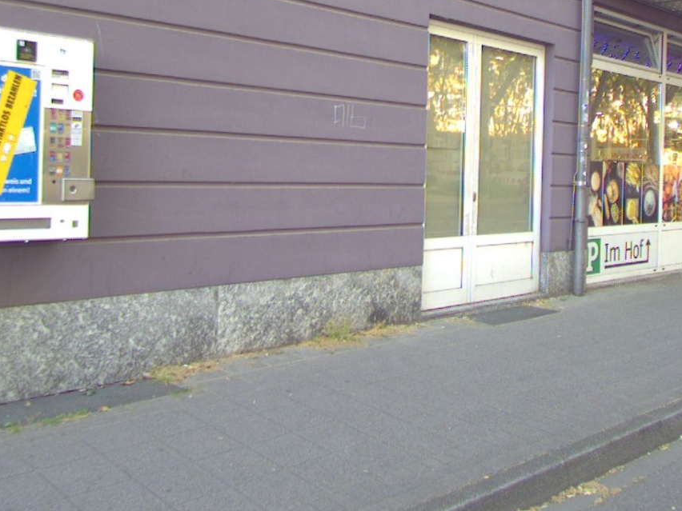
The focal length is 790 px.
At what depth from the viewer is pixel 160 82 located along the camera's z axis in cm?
473

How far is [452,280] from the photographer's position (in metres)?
7.05

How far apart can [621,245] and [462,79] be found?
332cm

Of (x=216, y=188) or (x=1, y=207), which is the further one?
(x=216, y=188)

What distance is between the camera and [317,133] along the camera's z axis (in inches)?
223

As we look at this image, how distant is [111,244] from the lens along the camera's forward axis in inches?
181

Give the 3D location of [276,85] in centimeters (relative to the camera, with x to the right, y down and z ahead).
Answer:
(-44, -112, 538)

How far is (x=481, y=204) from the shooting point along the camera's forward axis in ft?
24.2

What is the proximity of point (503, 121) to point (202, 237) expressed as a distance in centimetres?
363

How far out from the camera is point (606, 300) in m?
7.78

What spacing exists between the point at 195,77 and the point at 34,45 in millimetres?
1168

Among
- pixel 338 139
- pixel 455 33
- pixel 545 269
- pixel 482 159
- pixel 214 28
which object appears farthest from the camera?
pixel 545 269

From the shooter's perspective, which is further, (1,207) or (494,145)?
(494,145)

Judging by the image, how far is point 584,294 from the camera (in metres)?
8.00

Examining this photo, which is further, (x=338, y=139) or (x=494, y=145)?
(x=494, y=145)

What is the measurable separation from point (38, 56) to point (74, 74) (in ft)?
0.66

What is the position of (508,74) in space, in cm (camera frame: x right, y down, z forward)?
(161, -167, 752)

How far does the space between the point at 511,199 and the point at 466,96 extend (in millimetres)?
1213

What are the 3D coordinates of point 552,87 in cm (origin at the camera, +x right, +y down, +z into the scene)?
(212, -162, 784)

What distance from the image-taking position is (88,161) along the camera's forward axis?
4.45 meters

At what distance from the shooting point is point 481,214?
7.37 metres

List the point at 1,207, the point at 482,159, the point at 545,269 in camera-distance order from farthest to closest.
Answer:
1. the point at 545,269
2. the point at 482,159
3. the point at 1,207

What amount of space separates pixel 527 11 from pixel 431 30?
1345mm
